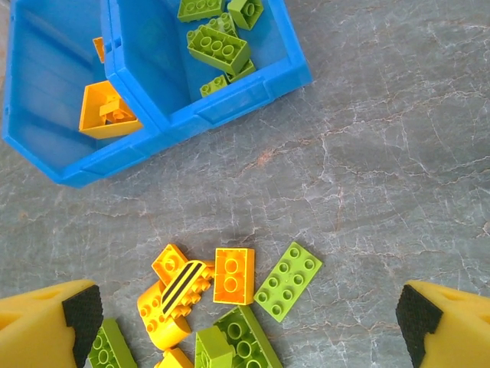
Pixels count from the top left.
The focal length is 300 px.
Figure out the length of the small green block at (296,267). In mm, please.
63 mm
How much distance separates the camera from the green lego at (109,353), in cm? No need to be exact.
30 cm
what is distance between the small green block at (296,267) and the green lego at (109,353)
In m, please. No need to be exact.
0.21 m
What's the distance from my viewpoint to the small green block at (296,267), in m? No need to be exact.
0.26 m
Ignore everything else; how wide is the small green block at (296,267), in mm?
31 mm
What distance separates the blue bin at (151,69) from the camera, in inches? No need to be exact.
12 in
